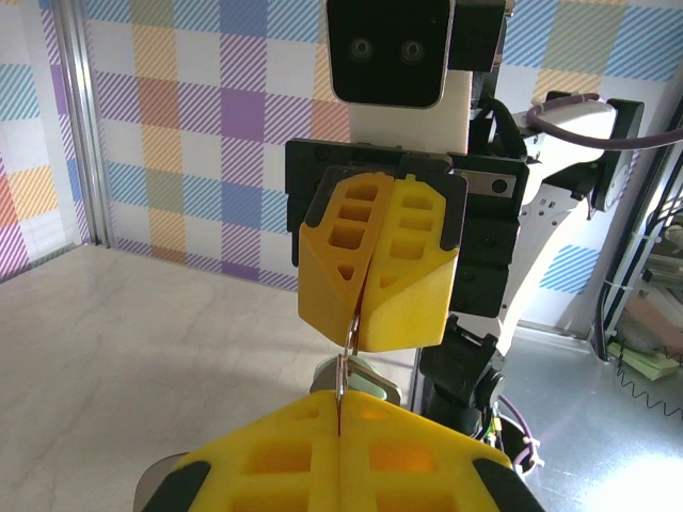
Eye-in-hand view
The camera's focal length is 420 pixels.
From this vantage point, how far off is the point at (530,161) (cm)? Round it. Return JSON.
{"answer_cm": 29}
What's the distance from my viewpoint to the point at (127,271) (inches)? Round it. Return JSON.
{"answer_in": 31}
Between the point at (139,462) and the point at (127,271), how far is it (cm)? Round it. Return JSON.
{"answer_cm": 44}
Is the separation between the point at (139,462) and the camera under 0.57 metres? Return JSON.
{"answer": true}
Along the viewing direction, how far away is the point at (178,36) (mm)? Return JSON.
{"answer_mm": 743}
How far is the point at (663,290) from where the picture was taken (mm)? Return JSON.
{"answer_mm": 968}
